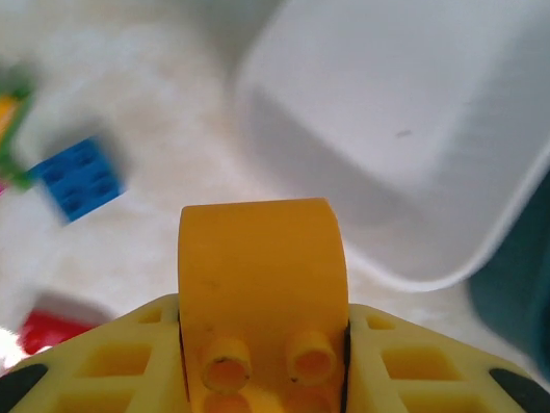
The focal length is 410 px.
Would nudging the blue lego seen at (x=79, y=177) rightward in the camera's view give it more room from the yellow-orange lego seen at (x=261, y=270)? Format: JSON Answer: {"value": "no"}
Is the yellow-orange lego seen at (x=261, y=270)'s center x pixel coordinate less than the blue lego seen at (x=79, y=177)'s? Format: JSON Answer: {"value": "no"}
A helper must lay a rope straight from the camera to one object. Which requires the longest rope, the blue lego seen at (x=79, y=177) or the yellow-orange lego seen at (x=261, y=270)? Format: JSON Answer: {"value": "the blue lego"}
